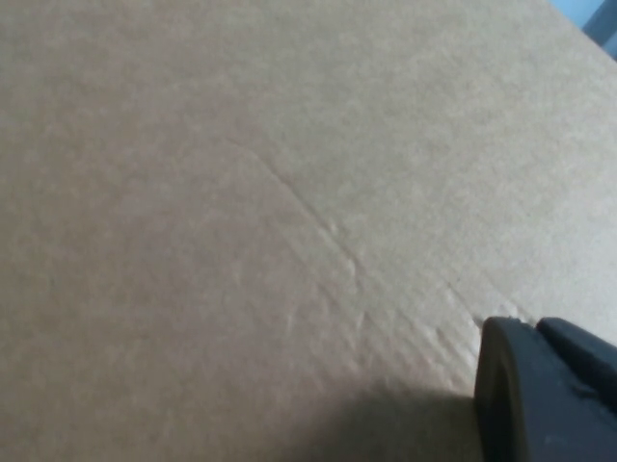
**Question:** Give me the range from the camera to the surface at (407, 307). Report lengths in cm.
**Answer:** 15.6 centimeters.

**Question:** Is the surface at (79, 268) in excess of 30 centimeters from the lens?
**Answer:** No.

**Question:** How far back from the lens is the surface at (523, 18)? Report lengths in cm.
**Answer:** 25.6 centimeters.

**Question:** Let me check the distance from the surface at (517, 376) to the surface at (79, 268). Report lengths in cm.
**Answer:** 9.6 centimeters.

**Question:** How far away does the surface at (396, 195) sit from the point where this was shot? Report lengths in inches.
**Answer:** 7.0 inches.

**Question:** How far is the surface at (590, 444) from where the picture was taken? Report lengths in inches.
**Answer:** 2.8 inches.

